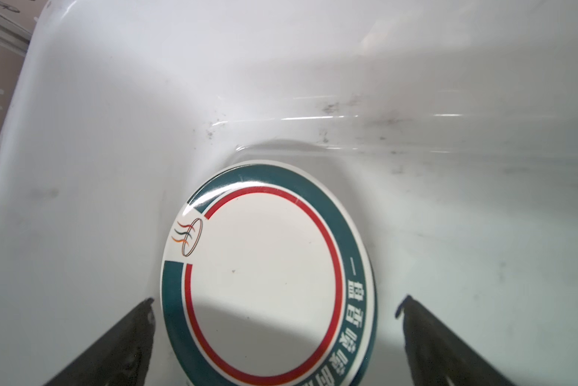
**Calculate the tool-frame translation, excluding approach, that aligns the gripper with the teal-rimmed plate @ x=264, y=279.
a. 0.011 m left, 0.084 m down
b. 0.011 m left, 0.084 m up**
a

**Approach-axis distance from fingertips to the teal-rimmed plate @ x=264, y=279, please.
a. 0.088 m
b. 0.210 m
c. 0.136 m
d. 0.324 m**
a

